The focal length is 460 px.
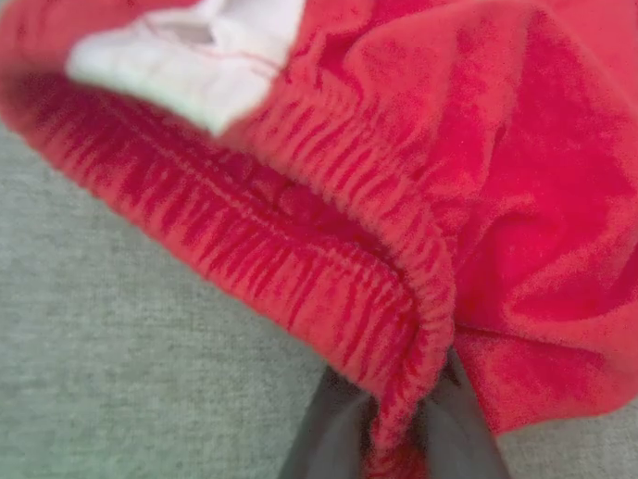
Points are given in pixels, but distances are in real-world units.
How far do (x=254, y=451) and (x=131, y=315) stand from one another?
34 millimetres

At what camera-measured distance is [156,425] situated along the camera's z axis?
0.085 metres

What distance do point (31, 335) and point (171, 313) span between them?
0.022 meters

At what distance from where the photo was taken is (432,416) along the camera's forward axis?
0.067 metres

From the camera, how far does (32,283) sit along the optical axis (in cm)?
9.2

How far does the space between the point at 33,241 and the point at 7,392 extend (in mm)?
27

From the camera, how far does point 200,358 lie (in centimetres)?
9.0

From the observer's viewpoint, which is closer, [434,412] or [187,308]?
[434,412]

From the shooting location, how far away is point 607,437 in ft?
0.316

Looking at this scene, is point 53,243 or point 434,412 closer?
point 434,412

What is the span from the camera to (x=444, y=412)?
2.65 inches

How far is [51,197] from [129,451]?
0.166ft

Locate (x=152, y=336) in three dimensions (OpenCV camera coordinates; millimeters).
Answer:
(-30, 18, 91)

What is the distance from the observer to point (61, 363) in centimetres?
8.7

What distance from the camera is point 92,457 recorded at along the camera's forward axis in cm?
8.2

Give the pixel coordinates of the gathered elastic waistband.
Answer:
(398, 392)

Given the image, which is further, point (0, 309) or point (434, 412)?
point (0, 309)

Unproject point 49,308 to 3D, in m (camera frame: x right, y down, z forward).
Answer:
(-0.047, 0.012, 0.090)
